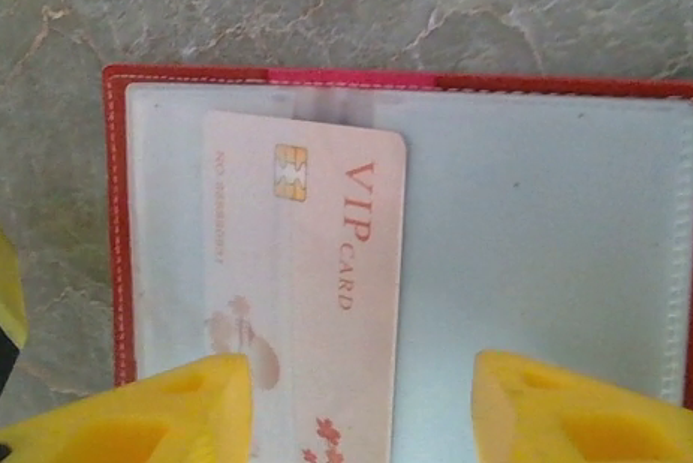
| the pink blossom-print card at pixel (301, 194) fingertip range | 45mm. |
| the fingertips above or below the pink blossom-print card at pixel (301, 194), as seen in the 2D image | Below. |
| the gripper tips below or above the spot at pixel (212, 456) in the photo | Above. |
